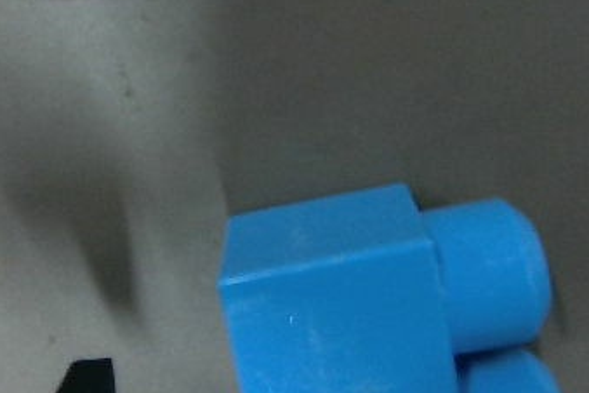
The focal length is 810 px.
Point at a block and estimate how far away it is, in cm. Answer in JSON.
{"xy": [369, 336], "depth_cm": 13.9}
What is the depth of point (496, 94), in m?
0.162
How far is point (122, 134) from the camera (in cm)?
16.2
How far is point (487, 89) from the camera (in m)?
0.162
